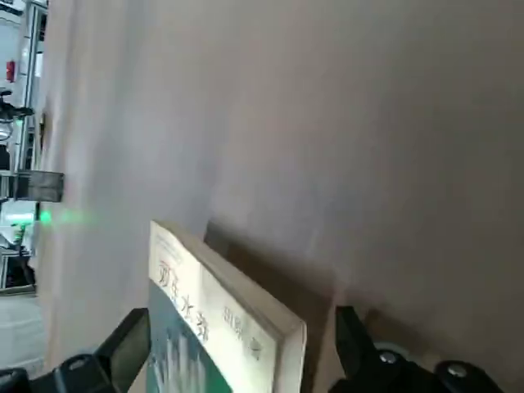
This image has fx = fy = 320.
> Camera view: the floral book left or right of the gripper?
left
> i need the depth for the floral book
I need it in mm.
154
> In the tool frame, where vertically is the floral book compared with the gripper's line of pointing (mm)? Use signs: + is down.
13
